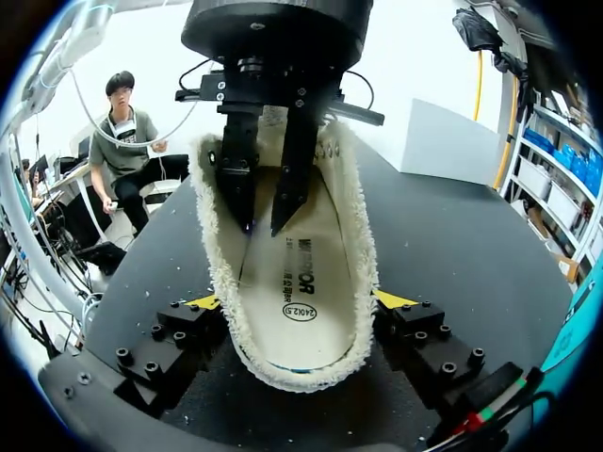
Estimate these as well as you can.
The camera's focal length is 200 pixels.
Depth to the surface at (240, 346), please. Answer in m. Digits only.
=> 0.070
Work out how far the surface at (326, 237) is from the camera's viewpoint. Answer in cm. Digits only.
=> 13.8
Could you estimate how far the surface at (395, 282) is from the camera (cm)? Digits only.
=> 14.2
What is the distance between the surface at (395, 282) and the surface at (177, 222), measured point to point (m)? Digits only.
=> 0.229
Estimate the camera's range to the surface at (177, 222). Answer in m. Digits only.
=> 0.196
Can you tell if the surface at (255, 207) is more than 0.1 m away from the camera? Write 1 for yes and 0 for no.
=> 1
